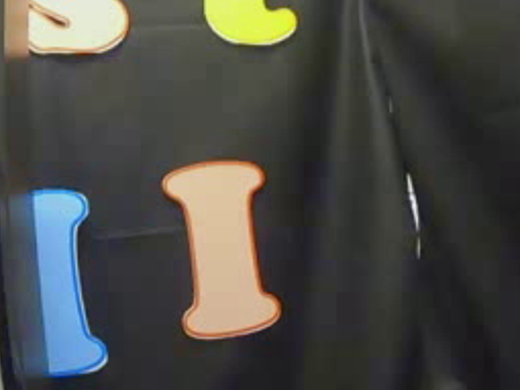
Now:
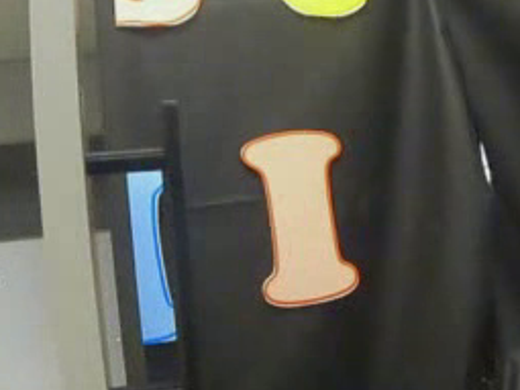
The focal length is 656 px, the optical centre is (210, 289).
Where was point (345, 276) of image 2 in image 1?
[267, 308]
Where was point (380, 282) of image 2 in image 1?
[304, 314]
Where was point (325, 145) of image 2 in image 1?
[247, 176]
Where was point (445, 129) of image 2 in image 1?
[373, 159]
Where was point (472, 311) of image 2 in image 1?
[395, 342]
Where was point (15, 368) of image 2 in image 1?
out of view
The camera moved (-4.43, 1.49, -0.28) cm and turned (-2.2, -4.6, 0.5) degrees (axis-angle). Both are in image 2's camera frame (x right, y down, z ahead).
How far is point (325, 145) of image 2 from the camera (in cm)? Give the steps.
Match in image 1: (247, 176)
Lens distortion: too large to triangulate
Depth ≈ 104.1 cm
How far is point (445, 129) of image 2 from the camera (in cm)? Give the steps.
Match in image 1: (373, 159)
Lens distortion: too large to triangulate
Depth ≈ 100.7 cm
